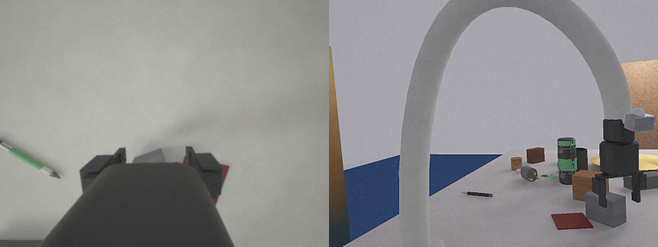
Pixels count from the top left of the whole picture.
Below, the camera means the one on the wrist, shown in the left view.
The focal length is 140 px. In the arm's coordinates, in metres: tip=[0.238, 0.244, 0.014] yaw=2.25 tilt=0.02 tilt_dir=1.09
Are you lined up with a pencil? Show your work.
Pencil: pixel (28, 159)
Spot straight below the gripper: (157, 138)
Gap right in the image: about -0.179 m
Gap up in the image: about -0.025 m
Image right, in the arm's axes = (cos(yaw), sin(yaw)) = (cos(2.25), sin(2.25)) = (-0.628, 0.778)
Image up, in the arm's axes = (-sin(yaw), cos(yaw)) = (-0.778, -0.628)
Move = gap right * image right + gap up * image up = -0.179 * (-0.628, 0.778) + (-0.025) * (-0.778, -0.628) = (0.132, -0.124) m
New position = tip + move = (0.238, 0.244) + (0.132, -0.124) = (0.370, 0.120) m
Length of the move = sqrt(0.132^2 + (-0.124)^2) = 0.181 m
Lined up (within 0.02 m)? 0.181 >= 0.02, so no
